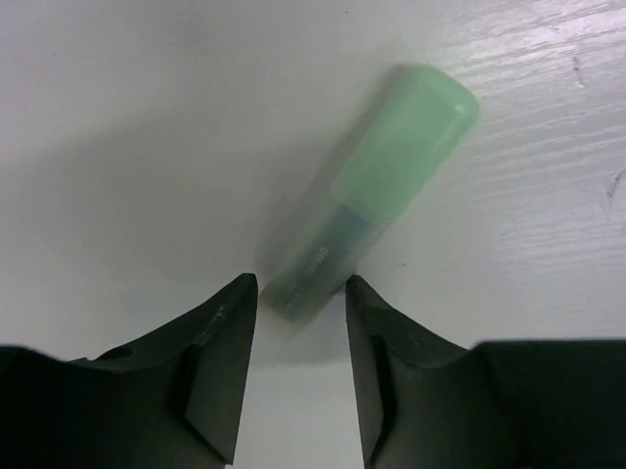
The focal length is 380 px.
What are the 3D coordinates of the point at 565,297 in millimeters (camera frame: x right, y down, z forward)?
(91, 21, 137)

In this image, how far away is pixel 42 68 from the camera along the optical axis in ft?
0.426

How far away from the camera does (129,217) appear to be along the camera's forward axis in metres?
0.151

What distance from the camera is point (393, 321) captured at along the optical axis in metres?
0.095

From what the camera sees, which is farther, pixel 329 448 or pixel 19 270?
pixel 329 448

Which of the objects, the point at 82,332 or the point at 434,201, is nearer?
the point at 434,201

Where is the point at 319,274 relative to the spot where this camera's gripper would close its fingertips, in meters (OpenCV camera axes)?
(0.007, -0.004, -0.008)

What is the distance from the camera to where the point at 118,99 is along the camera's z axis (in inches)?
5.12

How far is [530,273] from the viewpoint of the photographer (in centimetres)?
13.5

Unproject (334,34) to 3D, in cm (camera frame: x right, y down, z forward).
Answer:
(0.5, -6.0, 11.1)

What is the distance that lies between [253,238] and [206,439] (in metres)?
0.079

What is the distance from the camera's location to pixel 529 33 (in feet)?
0.340

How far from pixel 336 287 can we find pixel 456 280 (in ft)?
0.146

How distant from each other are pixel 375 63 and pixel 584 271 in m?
0.100

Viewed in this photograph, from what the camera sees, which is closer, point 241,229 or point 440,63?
point 440,63

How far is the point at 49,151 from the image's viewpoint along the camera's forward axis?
143mm

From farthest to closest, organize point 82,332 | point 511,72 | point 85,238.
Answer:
point 82,332
point 85,238
point 511,72

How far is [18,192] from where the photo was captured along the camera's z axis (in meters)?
0.154

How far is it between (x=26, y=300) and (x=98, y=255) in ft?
0.178

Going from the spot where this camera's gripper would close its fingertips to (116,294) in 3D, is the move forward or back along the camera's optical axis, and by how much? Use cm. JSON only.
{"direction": "forward", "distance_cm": 2.1}

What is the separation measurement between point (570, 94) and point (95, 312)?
0.204 m

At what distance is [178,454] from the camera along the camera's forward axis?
0.230 ft

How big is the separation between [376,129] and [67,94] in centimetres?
10.8

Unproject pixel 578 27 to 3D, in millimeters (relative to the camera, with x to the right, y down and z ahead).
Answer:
(70, -57, 101)

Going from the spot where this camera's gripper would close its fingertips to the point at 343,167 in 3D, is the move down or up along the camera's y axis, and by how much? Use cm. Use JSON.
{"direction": "up", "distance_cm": 4.0}

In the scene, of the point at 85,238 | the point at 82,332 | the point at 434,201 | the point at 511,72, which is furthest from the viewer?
the point at 82,332

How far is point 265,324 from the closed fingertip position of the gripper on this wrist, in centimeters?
2.9
